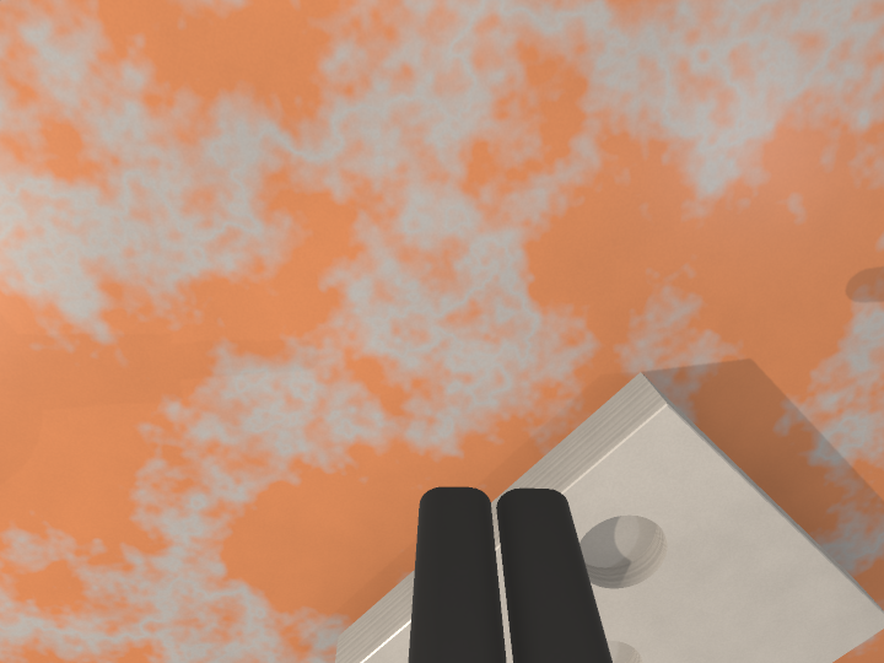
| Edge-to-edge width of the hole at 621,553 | 3cm |
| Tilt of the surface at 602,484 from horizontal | 0° |
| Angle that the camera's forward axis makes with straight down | 22° |
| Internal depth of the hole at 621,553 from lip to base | 1cm |
